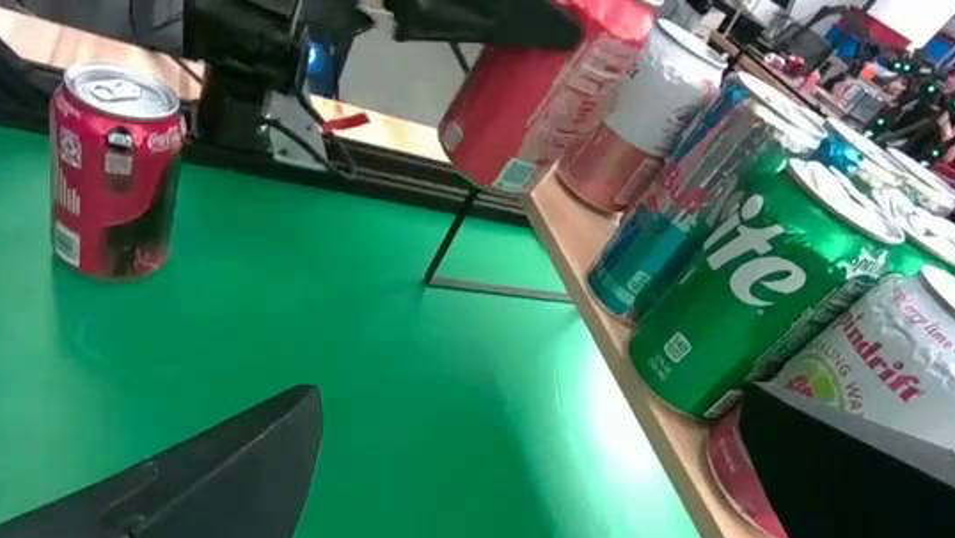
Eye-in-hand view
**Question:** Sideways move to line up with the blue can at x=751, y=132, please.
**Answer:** Should be 4.3 inches right.

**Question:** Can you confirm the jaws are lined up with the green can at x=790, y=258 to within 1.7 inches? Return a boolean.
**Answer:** False

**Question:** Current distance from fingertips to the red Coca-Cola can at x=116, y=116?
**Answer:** Estimated at 12.0 inches.

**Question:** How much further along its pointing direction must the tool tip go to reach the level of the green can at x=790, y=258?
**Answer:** Around 5.0 inches forward.

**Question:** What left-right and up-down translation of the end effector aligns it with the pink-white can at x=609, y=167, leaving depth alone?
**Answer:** You'd go 2.8 inches right and 0.4 inches up.

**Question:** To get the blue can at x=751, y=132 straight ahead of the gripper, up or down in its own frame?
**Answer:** Move up.

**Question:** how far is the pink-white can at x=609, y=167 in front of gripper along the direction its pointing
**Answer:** That'd be 12.2 inches.

